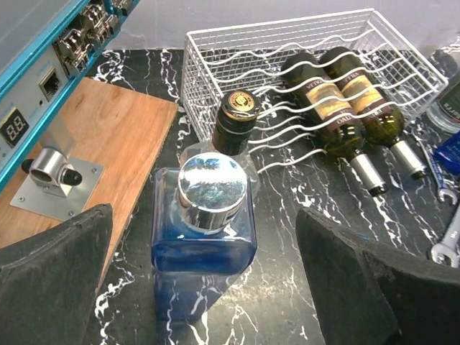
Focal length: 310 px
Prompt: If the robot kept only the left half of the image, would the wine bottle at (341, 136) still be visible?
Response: no

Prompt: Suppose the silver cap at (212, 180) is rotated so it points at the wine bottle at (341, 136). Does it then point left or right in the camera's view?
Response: right

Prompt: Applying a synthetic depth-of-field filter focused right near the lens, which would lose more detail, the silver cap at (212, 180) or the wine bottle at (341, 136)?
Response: the wine bottle

